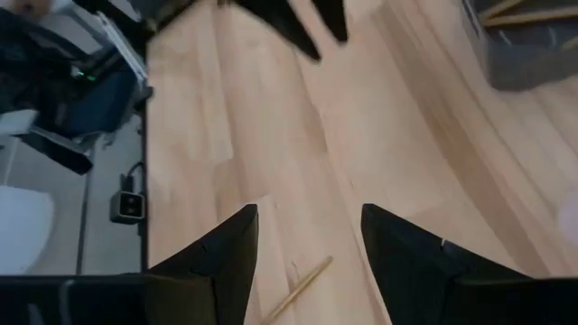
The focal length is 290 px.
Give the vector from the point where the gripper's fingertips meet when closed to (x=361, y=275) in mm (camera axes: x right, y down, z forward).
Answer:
(66, 95, 189)

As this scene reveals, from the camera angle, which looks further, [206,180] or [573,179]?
[206,180]

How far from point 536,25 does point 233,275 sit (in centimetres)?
37.3

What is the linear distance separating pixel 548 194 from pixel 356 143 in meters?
0.179

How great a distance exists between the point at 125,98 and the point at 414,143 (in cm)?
142.9

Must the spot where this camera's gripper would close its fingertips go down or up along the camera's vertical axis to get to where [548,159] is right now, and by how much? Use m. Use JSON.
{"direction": "up", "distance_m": 0.023}

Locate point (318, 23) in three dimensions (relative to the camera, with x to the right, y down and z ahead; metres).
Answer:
(0.048, -0.209, 0.434)

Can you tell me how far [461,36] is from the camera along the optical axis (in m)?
0.320

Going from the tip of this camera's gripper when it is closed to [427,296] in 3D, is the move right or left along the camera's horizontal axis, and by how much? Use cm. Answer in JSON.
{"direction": "right", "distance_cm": 2.2}

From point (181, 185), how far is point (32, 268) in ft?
8.719

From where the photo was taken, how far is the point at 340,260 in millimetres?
313

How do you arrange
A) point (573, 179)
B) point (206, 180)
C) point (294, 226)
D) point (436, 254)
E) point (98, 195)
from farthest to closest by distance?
point (98, 195), point (206, 180), point (294, 226), point (573, 179), point (436, 254)

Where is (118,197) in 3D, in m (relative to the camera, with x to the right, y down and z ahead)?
(-0.270, 0.053, 0.468)

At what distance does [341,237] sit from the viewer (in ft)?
1.050

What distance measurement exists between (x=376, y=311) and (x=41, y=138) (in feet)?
5.619

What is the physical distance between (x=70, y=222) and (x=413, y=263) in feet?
9.169

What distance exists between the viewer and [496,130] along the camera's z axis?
0.277m

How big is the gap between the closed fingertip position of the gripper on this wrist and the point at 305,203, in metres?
0.248

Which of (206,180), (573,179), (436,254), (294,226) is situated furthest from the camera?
(206,180)

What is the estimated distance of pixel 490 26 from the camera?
305mm

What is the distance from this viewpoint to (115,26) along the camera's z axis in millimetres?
627

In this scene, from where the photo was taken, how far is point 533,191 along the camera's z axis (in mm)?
249

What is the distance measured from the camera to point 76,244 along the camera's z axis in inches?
83.61

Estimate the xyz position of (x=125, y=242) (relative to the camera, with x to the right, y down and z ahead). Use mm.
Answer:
(-1004, 488, 1822)

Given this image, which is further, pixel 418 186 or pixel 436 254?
pixel 418 186

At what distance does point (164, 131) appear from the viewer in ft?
1.795

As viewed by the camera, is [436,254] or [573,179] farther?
[573,179]
